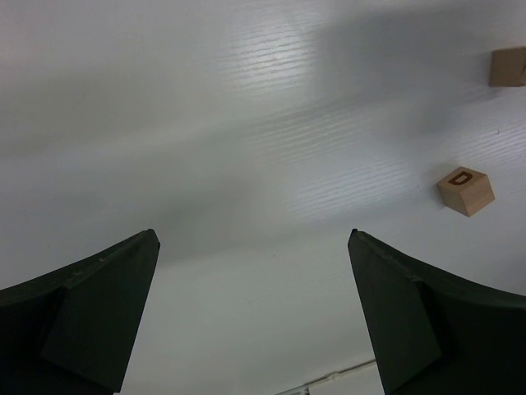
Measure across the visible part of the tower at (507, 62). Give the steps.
True size ≈ 3.0 cm
Opposite edges: (507, 48), (507, 86)
Size in pixels = 86 - 48 = 38 px
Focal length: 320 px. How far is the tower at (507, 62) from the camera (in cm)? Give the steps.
Distance from the camera = focal length * true size / size in pixels = 320 * 3.0 / 38 = 25.3 cm
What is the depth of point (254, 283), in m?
0.30
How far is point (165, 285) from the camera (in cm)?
28.0
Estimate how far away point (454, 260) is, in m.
0.34
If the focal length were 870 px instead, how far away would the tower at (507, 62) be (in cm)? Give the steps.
Distance from the camera = focal length * true size / size in pixels = 870 * 3.0 / 38 = 68.7 cm
